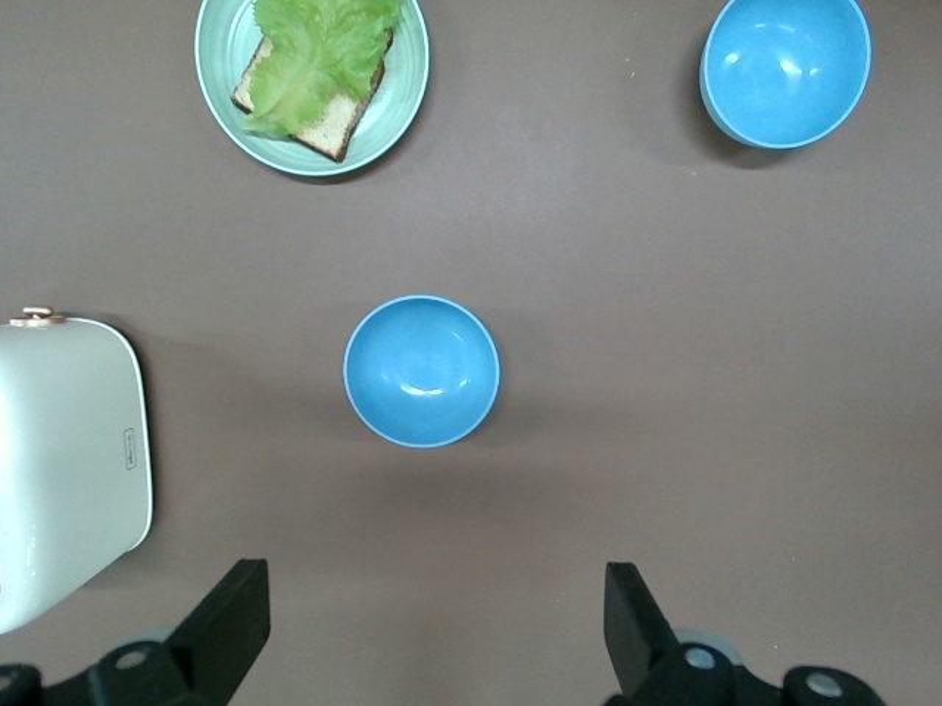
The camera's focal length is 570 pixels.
Q: Which side of the image would the blue bowl near <420, 361> move toward on its way to the toaster, the left or the right?
A: left
Q: which way vertically in the image should the gripper go to move toward the blue bowl near <420, 361>, down or up?
A: up
Q: Answer up or down. In the frame, which way is the toaster from the blue bowl near <420, 361>?
A: down
Q: Does a forward move of 18 centimeters leave the gripper's fingertips short of the blue bowl near <420, 361>?
A: yep
